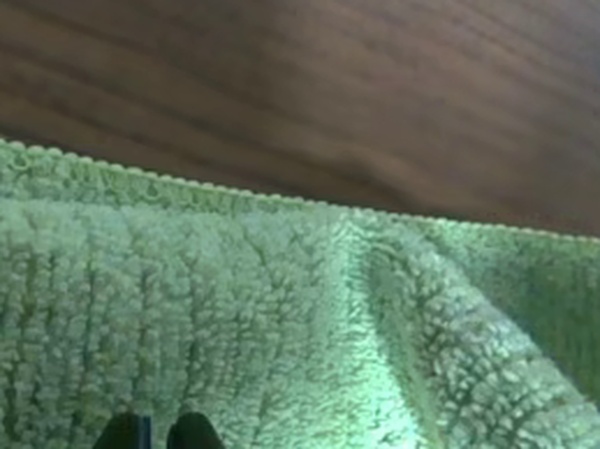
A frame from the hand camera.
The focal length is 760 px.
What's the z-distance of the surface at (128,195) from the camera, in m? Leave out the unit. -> 0.116
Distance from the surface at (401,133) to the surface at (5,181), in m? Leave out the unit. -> 0.082
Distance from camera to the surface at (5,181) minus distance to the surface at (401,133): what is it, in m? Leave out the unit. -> -0.052
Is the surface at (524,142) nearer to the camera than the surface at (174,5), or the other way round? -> surface at (174,5)
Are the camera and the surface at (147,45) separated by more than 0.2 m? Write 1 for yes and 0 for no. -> 0
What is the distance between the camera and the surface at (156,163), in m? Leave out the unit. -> 0.121
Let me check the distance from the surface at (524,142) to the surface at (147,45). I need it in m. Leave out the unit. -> 0.095
